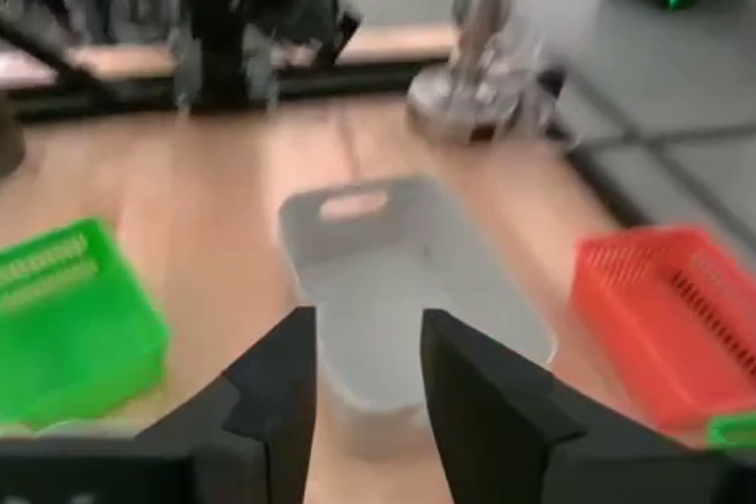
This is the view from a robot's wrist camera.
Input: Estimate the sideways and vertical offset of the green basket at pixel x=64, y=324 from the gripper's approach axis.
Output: 212 millimeters left / 145 millimeters down
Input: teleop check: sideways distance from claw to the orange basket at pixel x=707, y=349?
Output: 295 millimeters right
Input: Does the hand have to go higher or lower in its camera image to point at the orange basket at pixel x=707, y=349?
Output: Down
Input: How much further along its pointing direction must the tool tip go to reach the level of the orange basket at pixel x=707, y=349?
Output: ~265 millimeters
